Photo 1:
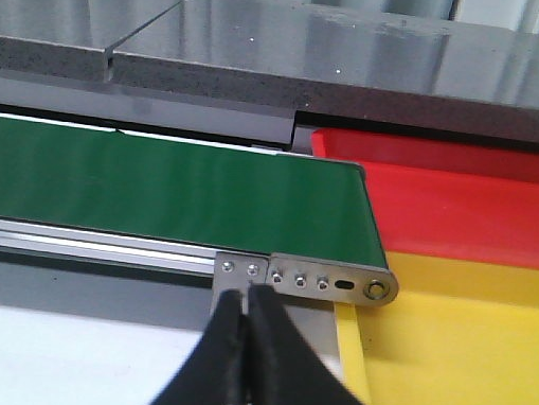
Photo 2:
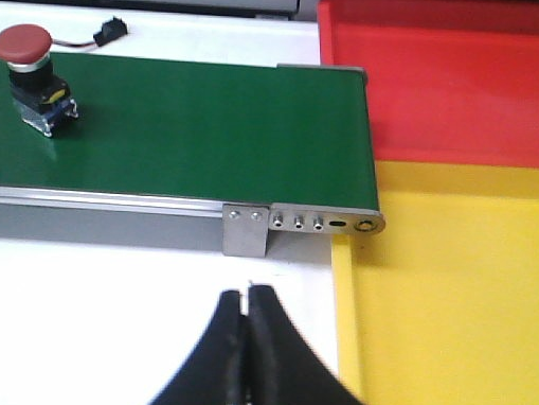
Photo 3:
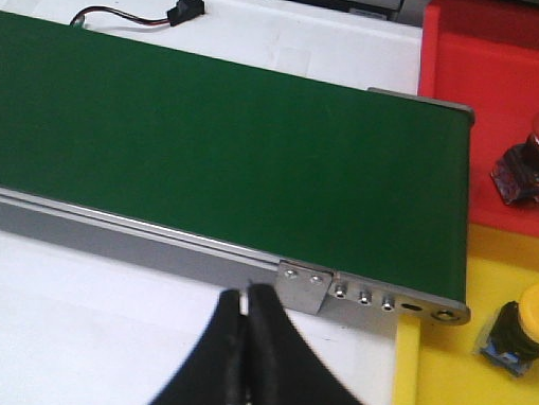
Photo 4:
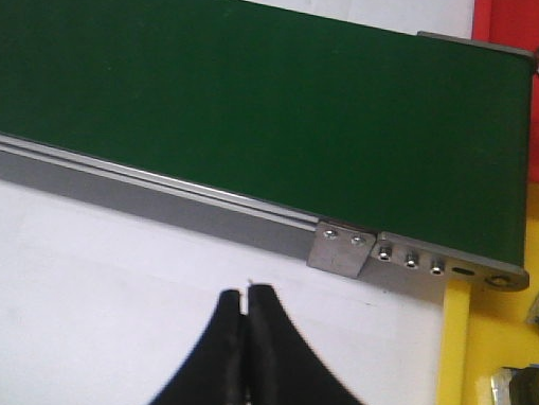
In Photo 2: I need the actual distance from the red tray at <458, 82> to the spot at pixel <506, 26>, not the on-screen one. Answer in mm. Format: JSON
{"value_mm": 114}

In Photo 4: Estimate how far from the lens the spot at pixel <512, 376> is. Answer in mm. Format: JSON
{"value_mm": 302}

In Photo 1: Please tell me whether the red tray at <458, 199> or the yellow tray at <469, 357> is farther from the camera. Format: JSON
{"value": "red tray"}

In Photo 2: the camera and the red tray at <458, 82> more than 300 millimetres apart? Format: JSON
{"value": true}

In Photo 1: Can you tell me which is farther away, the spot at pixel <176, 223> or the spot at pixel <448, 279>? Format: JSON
{"value": "spot at pixel <448, 279>"}

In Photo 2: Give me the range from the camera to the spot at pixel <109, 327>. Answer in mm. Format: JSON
{"value_mm": 375}

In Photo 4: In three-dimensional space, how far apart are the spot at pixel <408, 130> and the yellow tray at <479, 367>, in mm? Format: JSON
{"value_mm": 149}

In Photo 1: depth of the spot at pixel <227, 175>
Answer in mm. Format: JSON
{"value_mm": 410}

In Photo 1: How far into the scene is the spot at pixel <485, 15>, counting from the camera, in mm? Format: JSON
{"value_mm": 1189}

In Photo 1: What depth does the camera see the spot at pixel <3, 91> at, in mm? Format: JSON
{"value_mm": 623}

